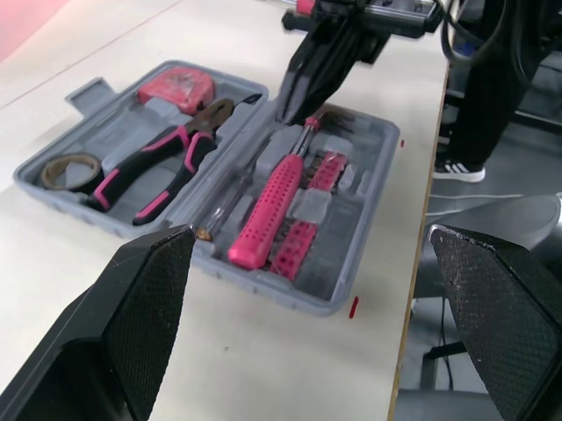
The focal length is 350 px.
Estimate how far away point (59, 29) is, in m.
0.41
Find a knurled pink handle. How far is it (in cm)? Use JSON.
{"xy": [269, 207], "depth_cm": 23.6}
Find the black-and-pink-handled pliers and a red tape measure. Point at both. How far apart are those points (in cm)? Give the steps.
Black-and-pink-handled pliers: at (183, 176), depth ≈ 26.0 cm
Red tape measure: at (180, 85), depth ≈ 32.4 cm
Offset in the image plane ≈ 9.4 cm
Depth offset = 32.4 − 26.0 = 6.4 cm
Straight-line distance = √(offset in the image plane² + depth offset²) = √(9.4² + 6.4²) = 11.4 cm
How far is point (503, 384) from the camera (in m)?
0.07
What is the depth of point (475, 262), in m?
0.08
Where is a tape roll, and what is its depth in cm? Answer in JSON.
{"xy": [70, 167], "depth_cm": 26.1}
